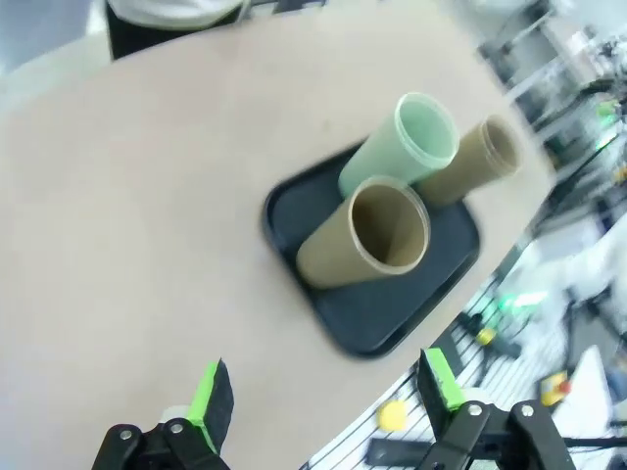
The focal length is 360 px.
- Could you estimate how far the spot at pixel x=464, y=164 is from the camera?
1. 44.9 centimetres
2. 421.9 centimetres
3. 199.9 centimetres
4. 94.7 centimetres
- 1.
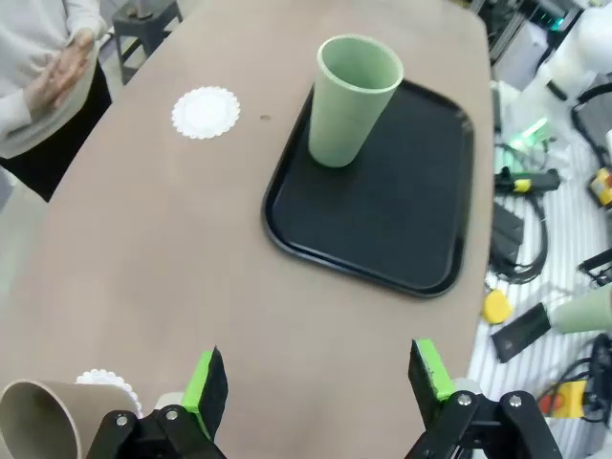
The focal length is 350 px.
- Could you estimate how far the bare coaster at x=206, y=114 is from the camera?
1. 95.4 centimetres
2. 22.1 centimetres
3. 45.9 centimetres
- 3.
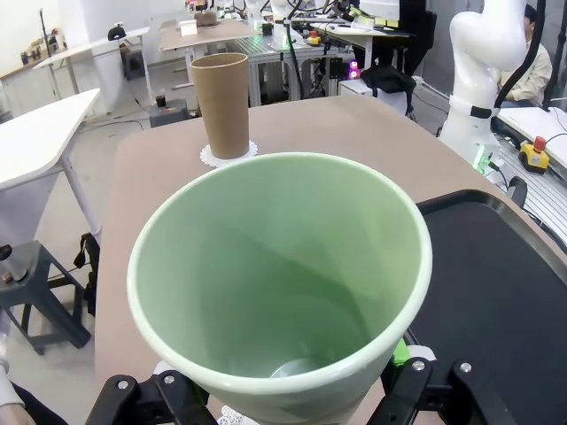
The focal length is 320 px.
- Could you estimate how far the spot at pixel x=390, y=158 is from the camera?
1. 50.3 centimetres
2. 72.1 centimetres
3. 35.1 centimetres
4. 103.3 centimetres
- 1.
